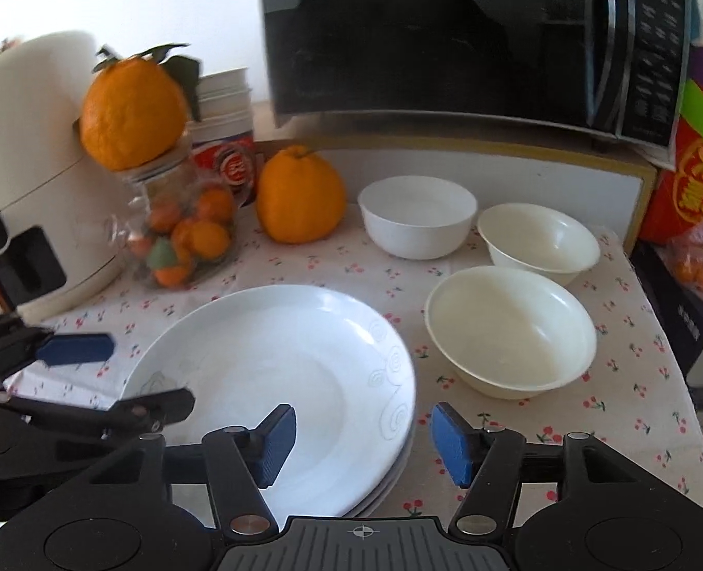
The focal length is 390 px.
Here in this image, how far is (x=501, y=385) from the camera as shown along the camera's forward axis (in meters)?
0.195

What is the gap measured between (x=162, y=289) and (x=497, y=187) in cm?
39.0

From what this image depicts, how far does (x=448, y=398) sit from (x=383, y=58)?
0.316m

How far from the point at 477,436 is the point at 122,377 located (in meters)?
0.281

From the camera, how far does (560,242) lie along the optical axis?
13.21 inches

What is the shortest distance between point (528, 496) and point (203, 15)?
0.683m

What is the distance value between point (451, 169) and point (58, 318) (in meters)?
0.479

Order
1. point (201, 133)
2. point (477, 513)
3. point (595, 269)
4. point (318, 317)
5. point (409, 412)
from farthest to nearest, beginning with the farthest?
1. point (201, 133)
2. point (595, 269)
3. point (318, 317)
4. point (409, 412)
5. point (477, 513)

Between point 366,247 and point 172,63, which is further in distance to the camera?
point 366,247

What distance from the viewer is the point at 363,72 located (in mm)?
347

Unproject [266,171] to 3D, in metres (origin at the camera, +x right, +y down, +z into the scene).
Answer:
(-0.084, -0.113, 0.366)

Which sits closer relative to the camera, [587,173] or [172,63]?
[172,63]

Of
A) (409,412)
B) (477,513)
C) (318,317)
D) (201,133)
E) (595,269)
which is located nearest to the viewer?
(477,513)

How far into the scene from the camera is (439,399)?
0.788 feet

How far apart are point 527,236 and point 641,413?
20.5 cm

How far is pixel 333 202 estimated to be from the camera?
1.226 feet

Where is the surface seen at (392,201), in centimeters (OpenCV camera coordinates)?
(4.2, -8.7, 39.4)

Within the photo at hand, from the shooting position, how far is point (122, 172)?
0.948 feet

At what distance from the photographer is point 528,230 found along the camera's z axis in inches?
13.96

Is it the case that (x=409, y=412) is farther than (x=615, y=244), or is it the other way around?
(x=615, y=244)

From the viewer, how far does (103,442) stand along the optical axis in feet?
0.366

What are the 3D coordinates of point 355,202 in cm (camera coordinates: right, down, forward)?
(0.4, -10.4, 47.8)

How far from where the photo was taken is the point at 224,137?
0.387 meters
